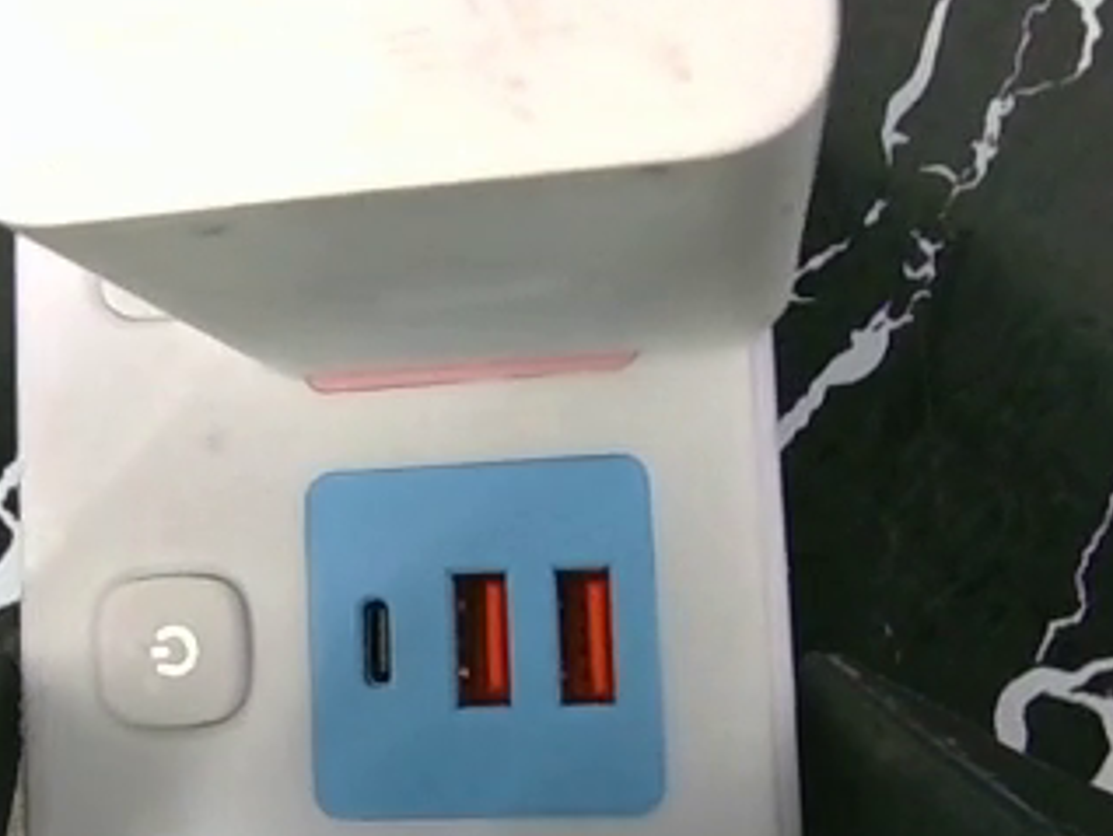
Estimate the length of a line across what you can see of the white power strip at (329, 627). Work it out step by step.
Real size ≈ 7.5 cm
Edges: (26, 627), (789, 627)
Apparent size = 789 - 26 = 763 px
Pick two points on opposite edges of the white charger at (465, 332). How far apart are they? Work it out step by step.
Real size ≈ 7.5 cm
Edges: (22, 332), (764, 332)
Apparent size = 764 - 22 = 742 px
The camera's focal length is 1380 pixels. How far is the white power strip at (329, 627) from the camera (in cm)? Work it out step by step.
Distance = focal length × real size / apparent size = 1380 × 7.5 / 763 = 13.6 cm
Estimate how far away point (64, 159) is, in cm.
8.2
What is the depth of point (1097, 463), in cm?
14.8
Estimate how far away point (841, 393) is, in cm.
15.5
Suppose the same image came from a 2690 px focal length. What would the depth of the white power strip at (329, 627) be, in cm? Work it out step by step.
Distance = focal length × real size / apparent size = 2690 × 7.5 / 763 = 26.4 cm
